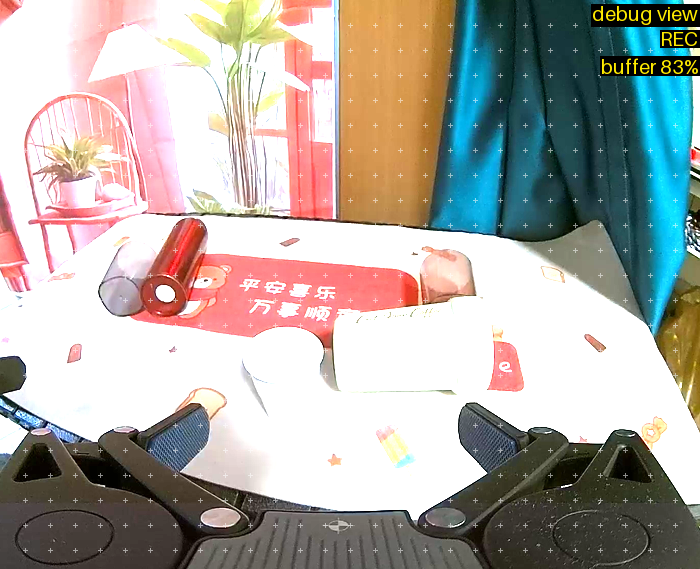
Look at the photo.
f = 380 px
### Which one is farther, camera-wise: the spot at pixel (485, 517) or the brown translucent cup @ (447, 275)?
brown translucent cup @ (447, 275)

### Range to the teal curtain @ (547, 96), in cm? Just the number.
43.4

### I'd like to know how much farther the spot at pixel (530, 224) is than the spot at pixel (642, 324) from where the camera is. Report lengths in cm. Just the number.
17.9

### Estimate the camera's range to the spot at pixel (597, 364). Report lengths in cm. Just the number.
37.5

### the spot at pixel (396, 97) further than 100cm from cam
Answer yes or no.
No.

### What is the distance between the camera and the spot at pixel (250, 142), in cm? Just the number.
81.4

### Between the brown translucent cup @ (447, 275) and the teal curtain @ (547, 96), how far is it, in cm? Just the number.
30.1

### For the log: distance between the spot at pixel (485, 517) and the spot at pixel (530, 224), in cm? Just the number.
64.7

